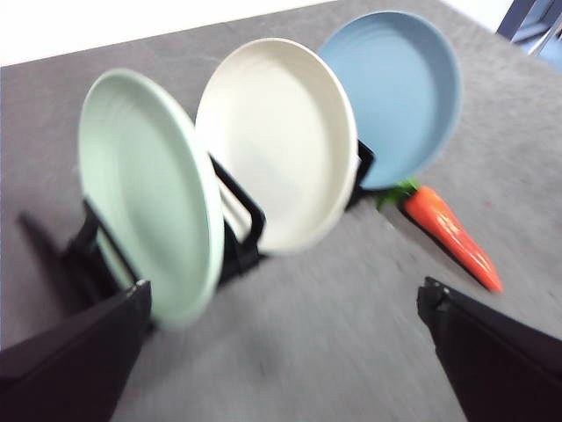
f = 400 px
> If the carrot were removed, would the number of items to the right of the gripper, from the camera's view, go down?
yes
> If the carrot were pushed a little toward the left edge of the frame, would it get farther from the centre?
no
